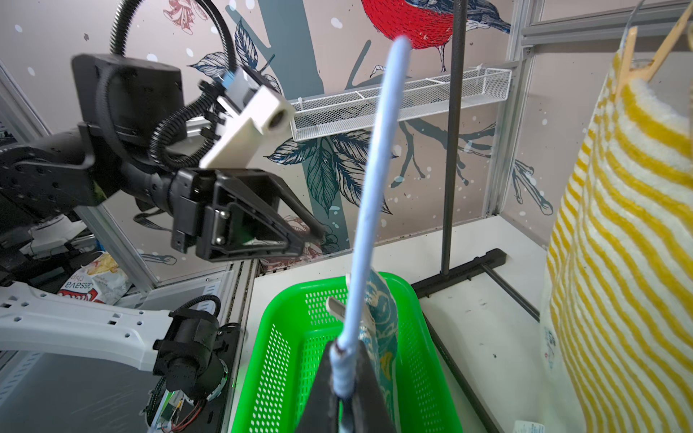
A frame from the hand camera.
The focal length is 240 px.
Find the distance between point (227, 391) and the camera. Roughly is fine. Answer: 43 centimetres from the camera.
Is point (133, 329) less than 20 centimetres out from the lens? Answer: No.
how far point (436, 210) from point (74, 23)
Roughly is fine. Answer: About 87 centimetres, straight-line.
